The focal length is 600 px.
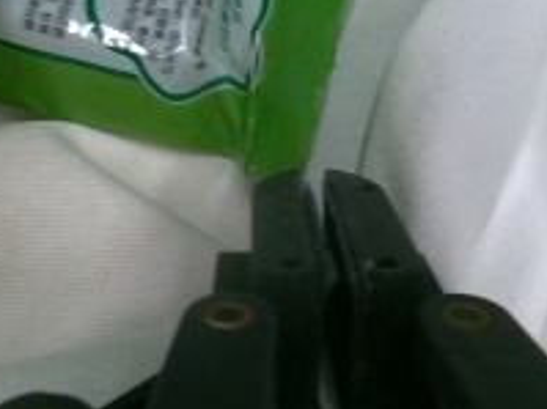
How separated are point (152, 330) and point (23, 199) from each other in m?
0.030

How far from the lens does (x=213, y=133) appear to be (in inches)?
4.37

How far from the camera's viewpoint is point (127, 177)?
4.03 inches

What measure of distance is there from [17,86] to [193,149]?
0.038 m

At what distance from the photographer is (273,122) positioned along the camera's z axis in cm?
10.6

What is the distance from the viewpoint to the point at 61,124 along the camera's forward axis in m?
0.117

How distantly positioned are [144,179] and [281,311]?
1.60 inches

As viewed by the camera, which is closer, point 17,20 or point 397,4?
point 17,20

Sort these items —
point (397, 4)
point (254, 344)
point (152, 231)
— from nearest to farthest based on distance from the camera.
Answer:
point (254, 344) < point (152, 231) < point (397, 4)

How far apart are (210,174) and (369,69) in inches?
2.32

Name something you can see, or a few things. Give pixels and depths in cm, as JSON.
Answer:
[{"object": "glossy green packet", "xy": [127, 20], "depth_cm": 10.8}]

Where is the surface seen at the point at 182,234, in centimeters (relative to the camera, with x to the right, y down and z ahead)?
(-1.5, 0.5, 9.8)

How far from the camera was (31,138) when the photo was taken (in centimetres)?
11.3

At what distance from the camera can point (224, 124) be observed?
0.112 meters

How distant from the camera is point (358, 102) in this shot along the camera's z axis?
14.2cm

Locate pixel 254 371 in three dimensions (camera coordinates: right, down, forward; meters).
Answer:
(-0.002, 0.017, 0.062)

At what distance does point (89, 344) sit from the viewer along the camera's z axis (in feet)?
0.299

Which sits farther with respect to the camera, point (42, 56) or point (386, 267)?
point (42, 56)
